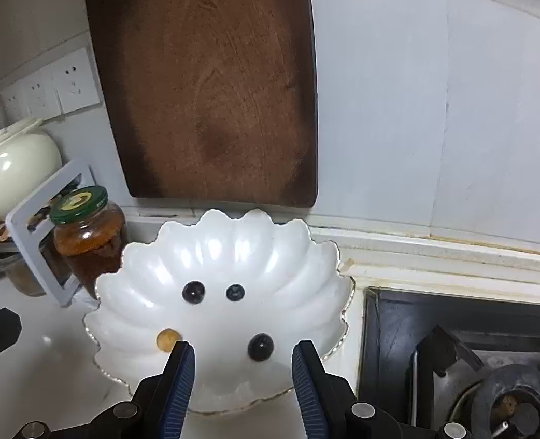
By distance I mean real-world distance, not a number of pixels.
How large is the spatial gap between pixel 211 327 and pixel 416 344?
23.3 cm

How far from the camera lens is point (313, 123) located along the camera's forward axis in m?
0.322

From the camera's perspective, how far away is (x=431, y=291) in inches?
14.54

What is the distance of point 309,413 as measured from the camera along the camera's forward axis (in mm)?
84

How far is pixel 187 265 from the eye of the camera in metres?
0.409

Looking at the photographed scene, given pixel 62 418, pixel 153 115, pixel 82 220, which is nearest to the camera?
pixel 62 418

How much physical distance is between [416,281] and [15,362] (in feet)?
1.848

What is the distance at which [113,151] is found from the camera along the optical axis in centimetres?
43.9

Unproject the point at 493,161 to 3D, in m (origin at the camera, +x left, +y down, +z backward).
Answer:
(-0.268, -0.079, -0.313)

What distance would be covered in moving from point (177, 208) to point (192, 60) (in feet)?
0.776

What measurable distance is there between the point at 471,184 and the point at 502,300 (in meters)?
0.158

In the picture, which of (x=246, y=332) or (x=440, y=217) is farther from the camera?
(x=440, y=217)

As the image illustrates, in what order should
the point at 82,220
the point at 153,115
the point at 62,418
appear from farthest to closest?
the point at 153,115 → the point at 82,220 → the point at 62,418

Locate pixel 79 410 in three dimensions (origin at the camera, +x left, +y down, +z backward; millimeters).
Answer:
(206, 202, -256)

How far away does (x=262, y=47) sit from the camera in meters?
0.291

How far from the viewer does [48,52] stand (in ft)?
1.158

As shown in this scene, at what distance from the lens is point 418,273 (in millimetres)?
399

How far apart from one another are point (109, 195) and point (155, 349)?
0.296 meters

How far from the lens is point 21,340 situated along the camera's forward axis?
338 mm

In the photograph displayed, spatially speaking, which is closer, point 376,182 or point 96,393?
point 96,393

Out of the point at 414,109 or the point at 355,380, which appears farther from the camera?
the point at 414,109

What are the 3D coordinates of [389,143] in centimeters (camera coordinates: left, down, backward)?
(-13.7, -8.9, -34.5)

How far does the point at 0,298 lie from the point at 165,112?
453mm
